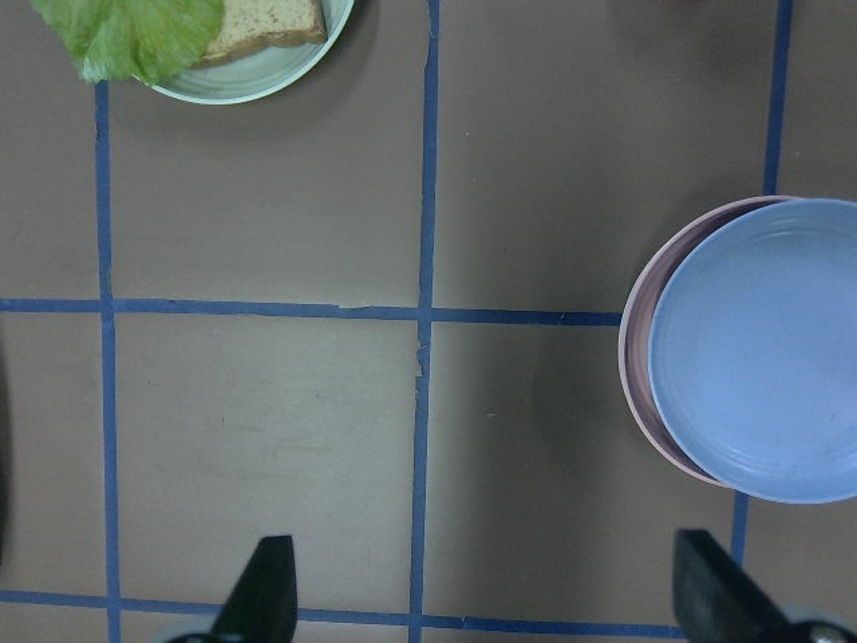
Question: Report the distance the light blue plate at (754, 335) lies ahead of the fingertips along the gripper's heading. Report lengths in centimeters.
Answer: 28.6 centimeters ahead.

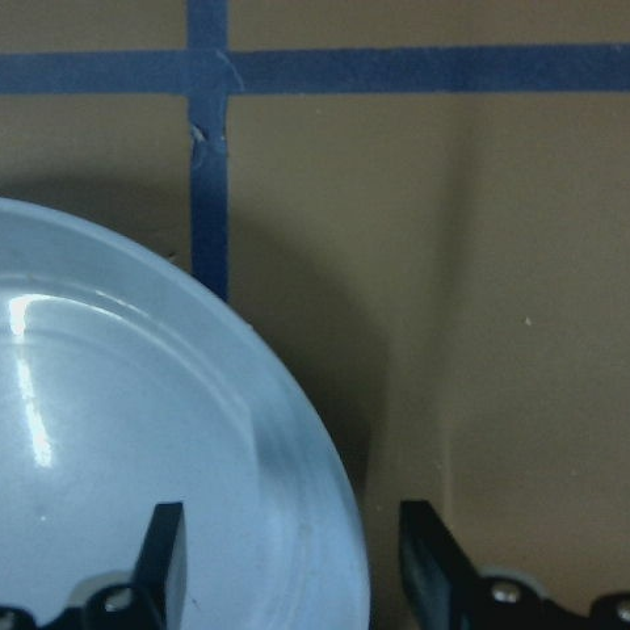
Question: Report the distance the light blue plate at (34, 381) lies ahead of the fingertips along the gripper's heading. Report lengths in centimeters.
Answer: 2.1 centimeters ahead.

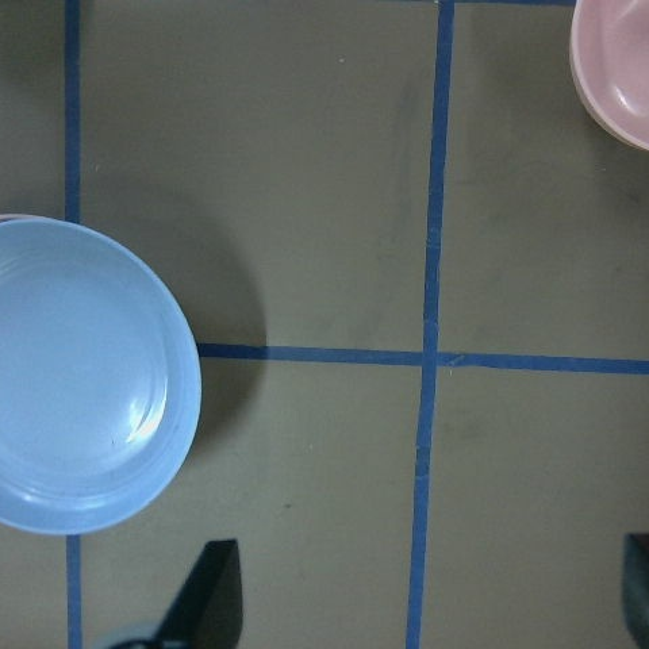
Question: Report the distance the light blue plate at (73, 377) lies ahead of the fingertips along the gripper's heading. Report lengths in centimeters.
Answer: 27.1 centimeters ahead.

